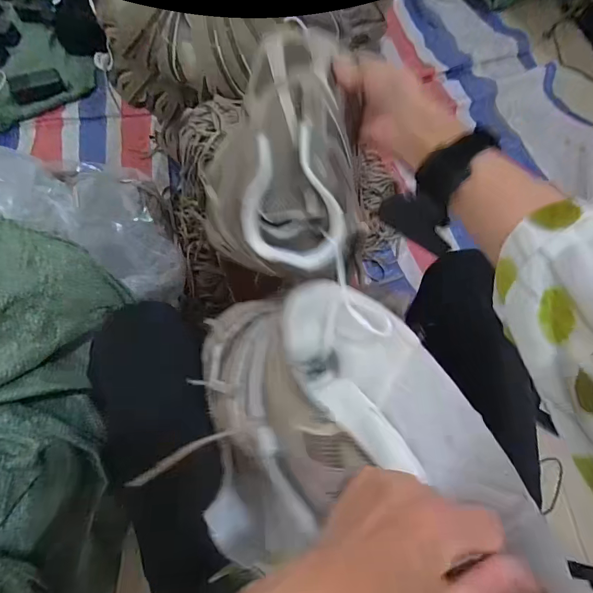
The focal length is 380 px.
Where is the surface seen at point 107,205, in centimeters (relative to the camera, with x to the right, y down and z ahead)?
(-34.8, -16.7, 70.5)

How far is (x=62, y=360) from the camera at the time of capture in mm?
477

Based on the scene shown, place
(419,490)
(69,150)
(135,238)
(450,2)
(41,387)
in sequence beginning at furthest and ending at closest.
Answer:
(450,2) > (69,150) > (135,238) > (41,387) > (419,490)

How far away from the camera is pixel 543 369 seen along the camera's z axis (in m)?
0.231

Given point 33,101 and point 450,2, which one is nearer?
point 33,101

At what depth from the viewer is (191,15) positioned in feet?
1.768

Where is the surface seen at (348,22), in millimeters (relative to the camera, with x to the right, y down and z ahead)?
(79, -412, 574)

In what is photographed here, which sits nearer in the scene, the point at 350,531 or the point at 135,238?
the point at 350,531

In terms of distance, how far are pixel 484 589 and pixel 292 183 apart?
0.316m

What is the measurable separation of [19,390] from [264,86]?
16.96 inches

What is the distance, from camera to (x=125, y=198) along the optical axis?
2.464 ft

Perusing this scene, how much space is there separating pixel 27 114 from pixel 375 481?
4.120 feet

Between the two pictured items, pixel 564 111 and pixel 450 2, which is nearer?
pixel 564 111

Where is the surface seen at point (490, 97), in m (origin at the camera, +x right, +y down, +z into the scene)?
(0.508, -0.519, 0.999)

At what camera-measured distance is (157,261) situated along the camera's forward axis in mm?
717

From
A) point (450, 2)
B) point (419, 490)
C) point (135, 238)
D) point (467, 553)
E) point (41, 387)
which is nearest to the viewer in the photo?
point (467, 553)

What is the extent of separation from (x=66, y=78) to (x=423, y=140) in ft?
3.793

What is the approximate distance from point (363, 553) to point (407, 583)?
0.083 feet

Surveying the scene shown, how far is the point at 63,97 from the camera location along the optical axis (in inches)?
41.05

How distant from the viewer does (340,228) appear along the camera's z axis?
0.359m

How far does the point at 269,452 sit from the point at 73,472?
0.305 metres

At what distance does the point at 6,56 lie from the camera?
3.487 feet

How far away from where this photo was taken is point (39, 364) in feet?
1.489
